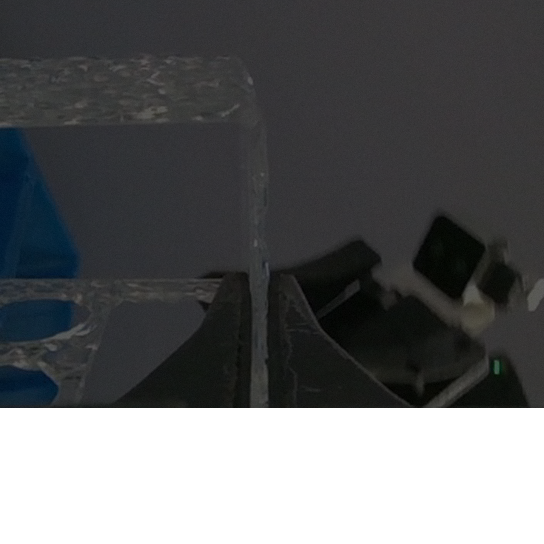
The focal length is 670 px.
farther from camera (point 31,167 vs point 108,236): point 108,236
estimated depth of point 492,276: 36.4 cm
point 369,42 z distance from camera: 85.8 cm
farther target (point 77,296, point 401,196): point 401,196
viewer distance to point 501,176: 84.2 cm
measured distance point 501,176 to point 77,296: 72.5 cm
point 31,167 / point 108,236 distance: 19.7 cm
